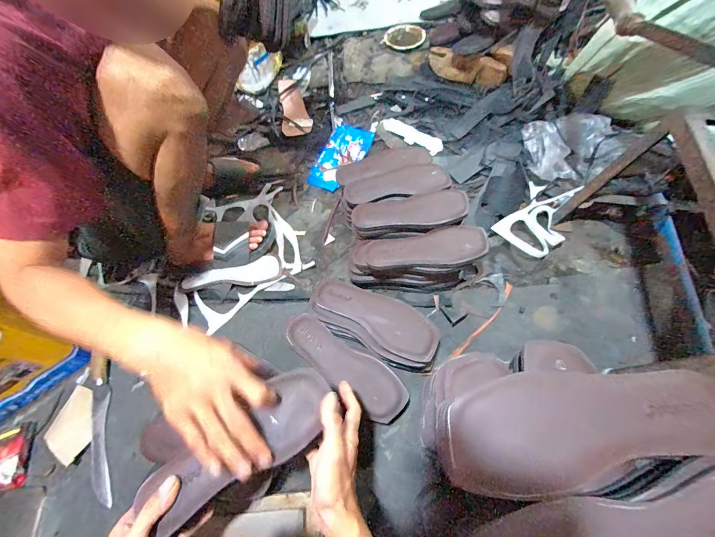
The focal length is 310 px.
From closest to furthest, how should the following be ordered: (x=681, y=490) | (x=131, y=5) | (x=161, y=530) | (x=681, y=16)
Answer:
(x=681, y=490), (x=161, y=530), (x=131, y=5), (x=681, y=16)

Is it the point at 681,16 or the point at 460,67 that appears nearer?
the point at 681,16

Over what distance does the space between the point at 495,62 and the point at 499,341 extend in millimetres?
803

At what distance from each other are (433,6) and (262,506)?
150.8 cm

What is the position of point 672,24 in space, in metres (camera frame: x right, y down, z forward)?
(0.609, -0.471, 0.609)

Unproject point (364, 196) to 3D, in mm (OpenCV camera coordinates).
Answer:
(16, -162, 710)

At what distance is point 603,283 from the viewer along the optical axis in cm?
66.4

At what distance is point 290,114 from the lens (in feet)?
3.256

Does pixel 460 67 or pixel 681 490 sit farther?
pixel 460 67

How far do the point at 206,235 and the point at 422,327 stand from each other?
51.1 cm

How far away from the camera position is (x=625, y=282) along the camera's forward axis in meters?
0.657

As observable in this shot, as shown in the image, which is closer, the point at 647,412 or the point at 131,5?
the point at 647,412

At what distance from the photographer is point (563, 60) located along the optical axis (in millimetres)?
803

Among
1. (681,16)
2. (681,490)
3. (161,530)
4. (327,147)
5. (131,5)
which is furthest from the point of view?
(327,147)

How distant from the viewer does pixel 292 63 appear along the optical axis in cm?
105.8

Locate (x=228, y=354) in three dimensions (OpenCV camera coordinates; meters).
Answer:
(-0.143, 0.095, 0.350)

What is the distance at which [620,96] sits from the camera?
2.631ft

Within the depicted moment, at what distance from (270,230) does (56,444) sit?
0.577 metres

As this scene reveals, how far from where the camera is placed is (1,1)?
313 mm

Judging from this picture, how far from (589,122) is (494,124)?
0.726ft

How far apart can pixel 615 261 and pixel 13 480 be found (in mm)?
1228

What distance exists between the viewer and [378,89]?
1015mm

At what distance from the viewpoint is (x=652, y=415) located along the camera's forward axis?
25.4cm
